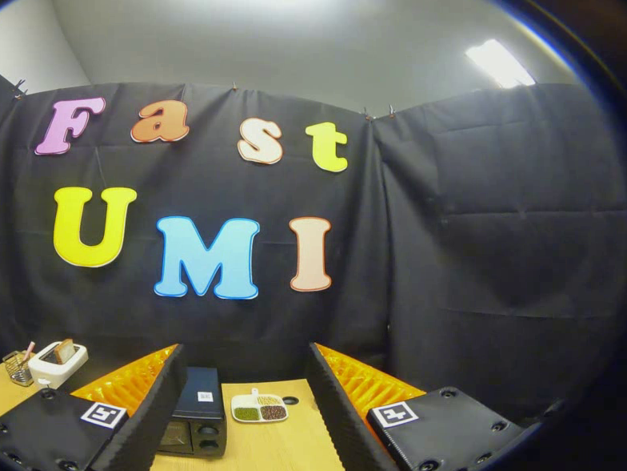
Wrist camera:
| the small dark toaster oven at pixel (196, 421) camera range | 32.1cm. |
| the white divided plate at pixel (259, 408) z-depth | 56.3cm. |
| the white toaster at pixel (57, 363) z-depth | 29.0cm. |
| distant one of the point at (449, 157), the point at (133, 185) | The point at (449, 157). |
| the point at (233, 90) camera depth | 97.7cm. |
